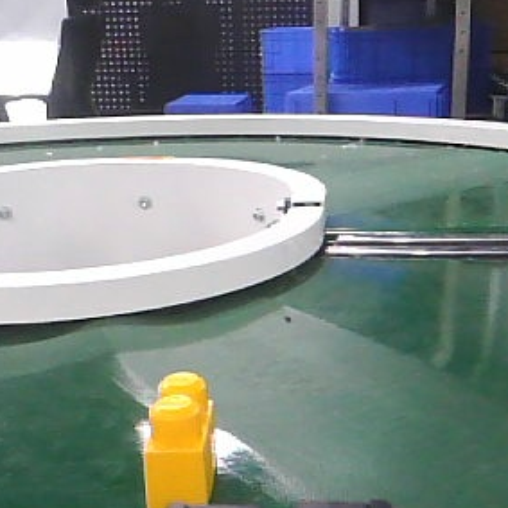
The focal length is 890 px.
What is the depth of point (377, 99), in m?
2.596
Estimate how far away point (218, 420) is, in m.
0.560
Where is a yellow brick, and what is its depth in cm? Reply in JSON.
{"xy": [180, 447], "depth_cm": 45.0}
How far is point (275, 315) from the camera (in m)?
0.750
